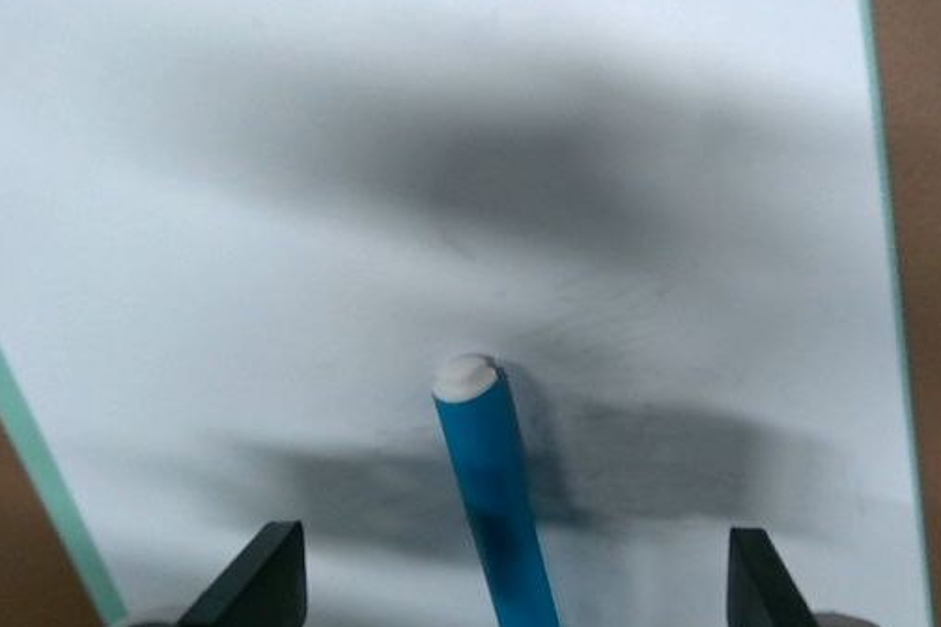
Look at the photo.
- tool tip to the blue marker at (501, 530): 12 millimeters
